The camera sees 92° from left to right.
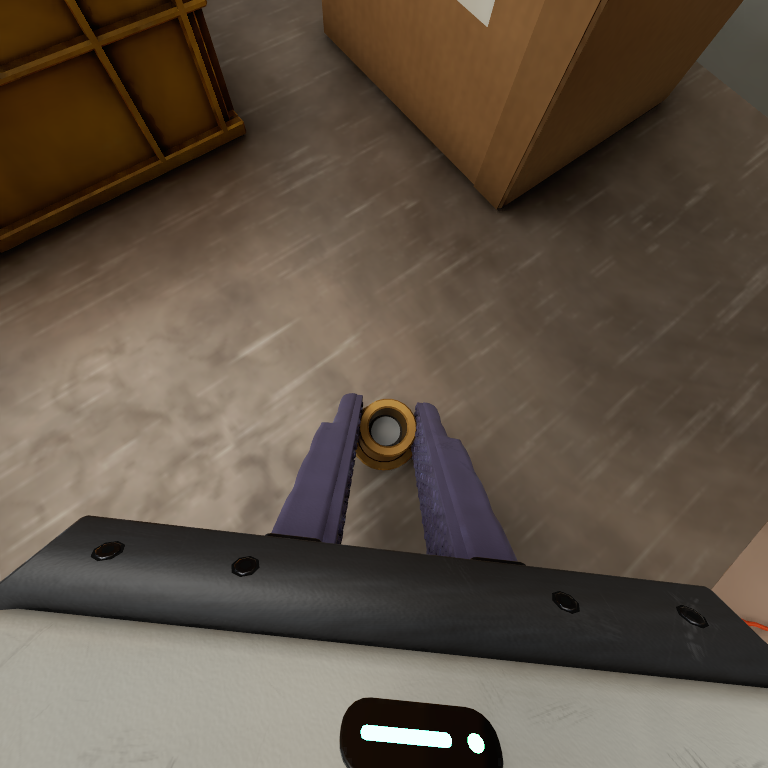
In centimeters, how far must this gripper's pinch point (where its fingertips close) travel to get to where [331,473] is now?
9.1

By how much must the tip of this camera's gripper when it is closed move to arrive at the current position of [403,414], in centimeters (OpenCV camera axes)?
(0.8, -0.3, -1.6)

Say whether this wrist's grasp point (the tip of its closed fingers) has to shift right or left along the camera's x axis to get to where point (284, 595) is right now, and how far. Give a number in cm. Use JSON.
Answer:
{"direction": "left", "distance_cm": 1.8}

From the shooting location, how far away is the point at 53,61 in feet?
0.711

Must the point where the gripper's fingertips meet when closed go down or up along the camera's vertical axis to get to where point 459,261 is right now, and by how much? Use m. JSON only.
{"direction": "up", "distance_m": 0.121}

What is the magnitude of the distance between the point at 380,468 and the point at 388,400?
0.141ft

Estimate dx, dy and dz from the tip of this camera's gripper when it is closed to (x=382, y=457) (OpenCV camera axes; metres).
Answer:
(-0.003, 0.019, -0.016)

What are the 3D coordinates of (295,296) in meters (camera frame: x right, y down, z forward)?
(-0.069, -0.068, 0.287)

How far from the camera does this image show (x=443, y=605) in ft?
0.209

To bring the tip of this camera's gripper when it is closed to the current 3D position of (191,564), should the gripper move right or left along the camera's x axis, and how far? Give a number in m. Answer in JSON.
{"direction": "left", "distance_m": 0.035}

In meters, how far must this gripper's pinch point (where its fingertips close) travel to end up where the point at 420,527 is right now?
0.089

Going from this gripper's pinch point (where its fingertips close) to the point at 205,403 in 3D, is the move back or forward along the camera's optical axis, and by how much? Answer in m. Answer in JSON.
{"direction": "forward", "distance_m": 0.052}

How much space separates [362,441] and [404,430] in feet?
0.087

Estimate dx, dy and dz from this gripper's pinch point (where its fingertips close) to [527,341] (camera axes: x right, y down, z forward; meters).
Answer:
(0.111, -0.053, 0.084)

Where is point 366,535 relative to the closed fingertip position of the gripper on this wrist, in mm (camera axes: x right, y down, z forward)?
(-13, 80, 35)

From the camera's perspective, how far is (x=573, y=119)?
0.893 ft

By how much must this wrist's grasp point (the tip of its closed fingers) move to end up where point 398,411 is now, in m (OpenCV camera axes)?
(0.006, -0.005, -0.015)

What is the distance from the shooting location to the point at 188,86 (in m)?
0.277

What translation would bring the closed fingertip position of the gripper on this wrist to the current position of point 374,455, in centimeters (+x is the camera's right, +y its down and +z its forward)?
(-0.7, 1.8, -1.3)
